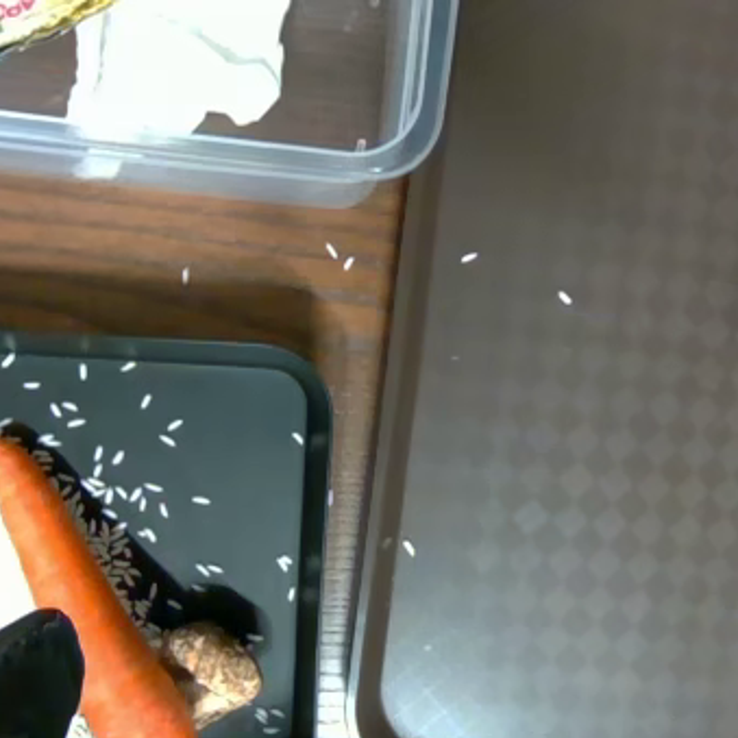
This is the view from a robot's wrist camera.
(1) How far left or right of the fingertips is the black bin @ 268,471?
[A] right: 6.0 cm [B] left: 6.0 cm
Solution: [B]
(2) Whether the carrot @ 72,588 is to the gripper's right.
[A] No [B] Yes
Solution: [A]
